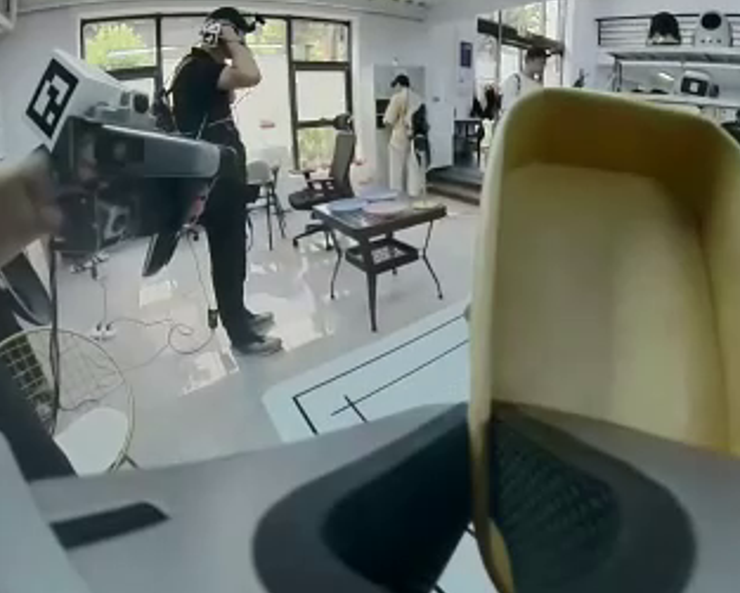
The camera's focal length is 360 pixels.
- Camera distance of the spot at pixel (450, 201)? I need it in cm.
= 432.6
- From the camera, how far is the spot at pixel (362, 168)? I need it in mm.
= 4921
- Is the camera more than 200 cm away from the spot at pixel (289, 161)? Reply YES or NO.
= YES
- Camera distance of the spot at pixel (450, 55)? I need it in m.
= 4.739
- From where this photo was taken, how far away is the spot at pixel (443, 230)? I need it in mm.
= 3512
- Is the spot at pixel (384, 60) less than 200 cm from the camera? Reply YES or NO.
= NO
